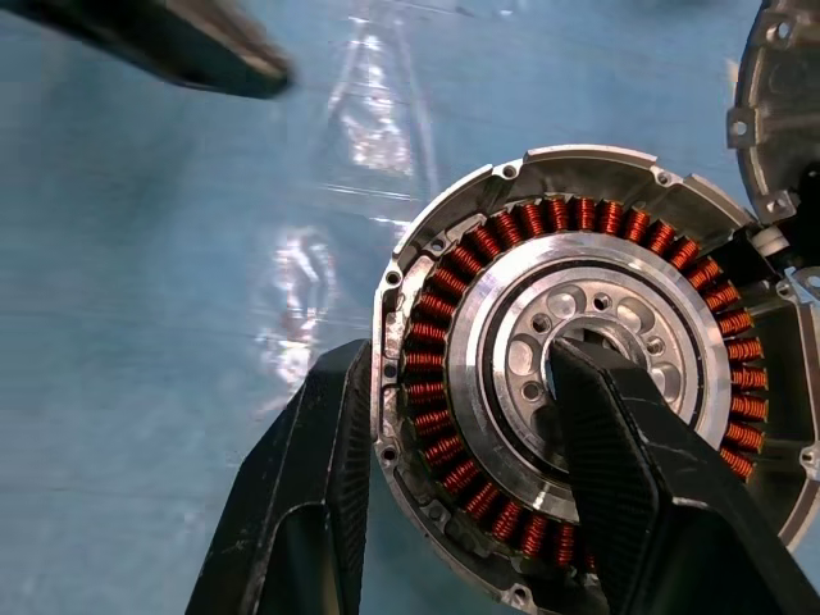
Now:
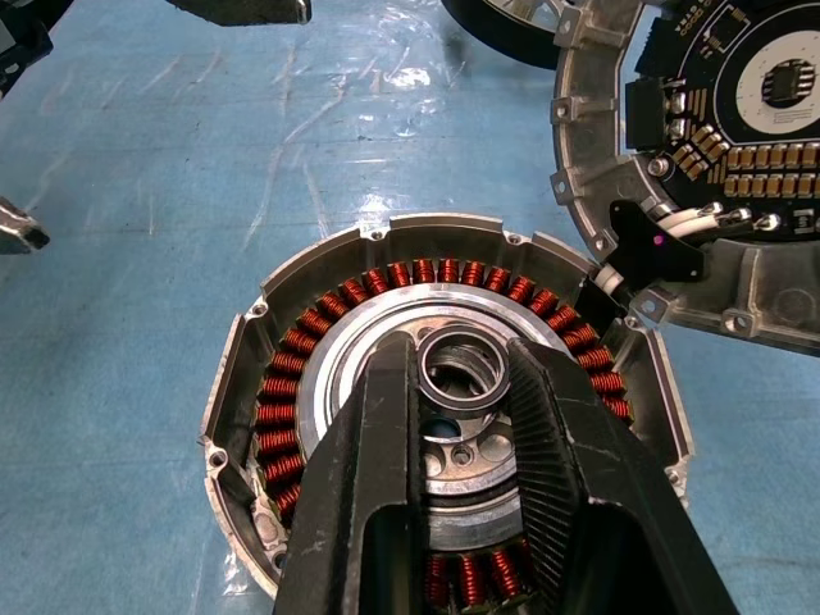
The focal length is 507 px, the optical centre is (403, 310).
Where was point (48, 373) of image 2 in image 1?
[129, 210]
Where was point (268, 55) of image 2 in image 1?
out of view
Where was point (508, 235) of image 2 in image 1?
[657, 172]
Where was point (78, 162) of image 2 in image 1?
out of view
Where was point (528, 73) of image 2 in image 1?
out of view
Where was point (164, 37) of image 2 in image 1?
out of view
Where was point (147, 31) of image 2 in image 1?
out of view
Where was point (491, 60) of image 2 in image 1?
out of view
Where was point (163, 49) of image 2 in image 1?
out of view
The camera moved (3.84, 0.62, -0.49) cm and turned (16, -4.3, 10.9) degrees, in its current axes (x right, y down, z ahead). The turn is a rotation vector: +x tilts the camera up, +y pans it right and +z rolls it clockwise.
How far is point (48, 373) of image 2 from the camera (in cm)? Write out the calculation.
Match in image 1: (129, 210)
Lens distortion: small
With the camera's turn undone = (129, 210) rotated by (-16, 4.3, -10.9) degrees = (177, 401)
Parallax in x = 177 - 48 = 129 px
Pixels from centre = 177 - 403 = -226 px
Depth = (focal length · move right - pixels from centre · move ahead) / parallax = (507 · 3.84 - (-226) · (-0.49)) / 129 = (1946.88 - 110.74) / 129 = 1836.14 / 129 = 14.2 cm
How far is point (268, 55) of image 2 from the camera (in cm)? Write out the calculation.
Match in image 1: out of view, so can't triangulate
Estimated depth ≈ 24.7 cm
